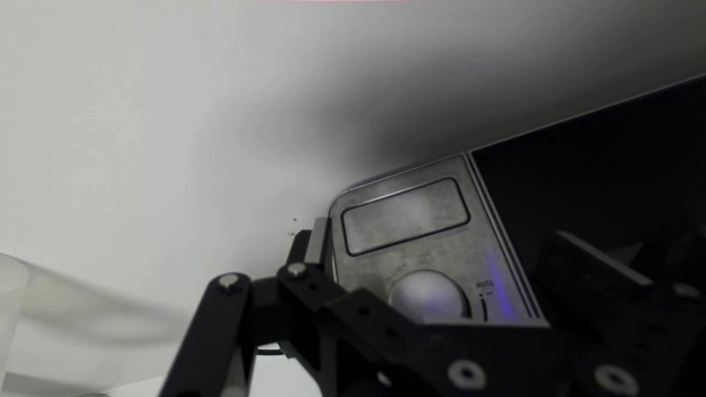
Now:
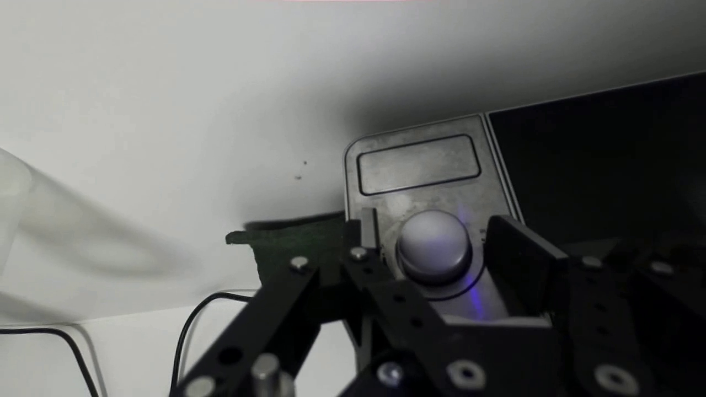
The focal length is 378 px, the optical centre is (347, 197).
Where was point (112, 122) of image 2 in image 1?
[93, 211]
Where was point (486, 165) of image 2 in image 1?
[474, 209]
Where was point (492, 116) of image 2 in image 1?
[475, 154]
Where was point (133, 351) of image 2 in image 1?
out of view
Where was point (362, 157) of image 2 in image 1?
[345, 215]
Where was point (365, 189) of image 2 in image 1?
[352, 250]
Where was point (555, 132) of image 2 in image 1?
[543, 164]
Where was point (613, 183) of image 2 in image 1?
[613, 214]
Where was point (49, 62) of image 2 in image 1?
[20, 168]
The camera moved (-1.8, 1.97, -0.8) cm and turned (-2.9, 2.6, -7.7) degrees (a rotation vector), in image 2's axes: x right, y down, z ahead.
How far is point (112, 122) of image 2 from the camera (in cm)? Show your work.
Same point in image 1: (93, 211)
Lens distortion: small
With the camera's turn undone = (93, 211) rotated by (2.9, -2.6, 7.7) degrees = (69, 156)
Parallax in x = 69 - 112 = -43 px
Pixels from centre = 69 - 347 = -278 px
Depth = (focal length * move right - pixels from centre * move ahead) / parallax = (378 * (-1.8) - (-278) * (-0.8)) / (-43) = (-680.4 - 222.4) / (-43) = -902.8 / (-43) = 21.0 cm
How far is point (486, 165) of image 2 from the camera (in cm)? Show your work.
Same point in image 1: (474, 209)
Lens distortion: small
With the camera's turn undone = (474, 209) rotated by (2.9, -2.6, 7.7) degrees = (454, 205)
Parallax in y = 205 - 165 = 40 px
Pixels from centre = 205 - 197 = 8 px
Depth = (focal length * move down - pixels from centre * move ahead) / parallax = (378 * 1.97 - 8 * (-0.8)) / 40 = (744.66 - (-6.4)) / 40 = 751.06 / 40 = 18.8 cm
